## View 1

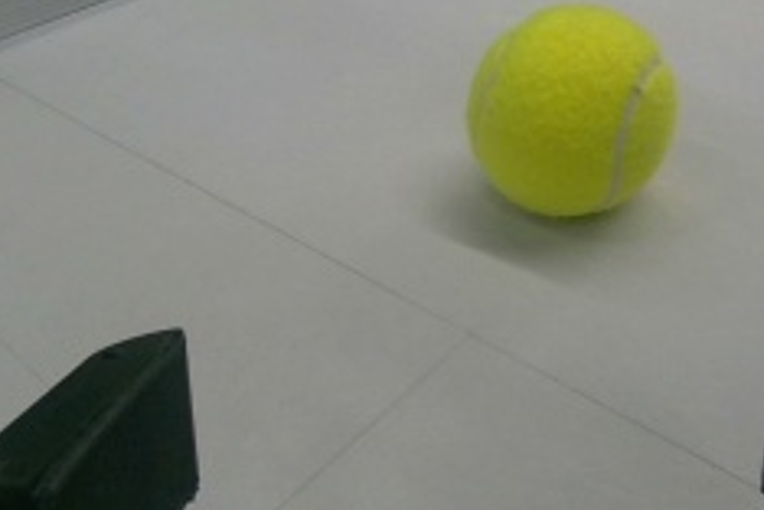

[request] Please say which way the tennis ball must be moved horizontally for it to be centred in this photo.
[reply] Left
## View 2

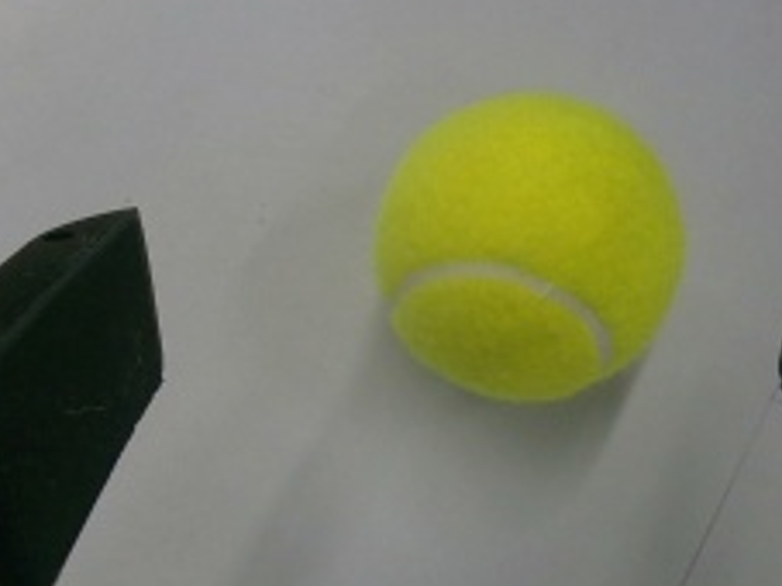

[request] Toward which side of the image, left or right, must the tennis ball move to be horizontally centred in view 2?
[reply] Left
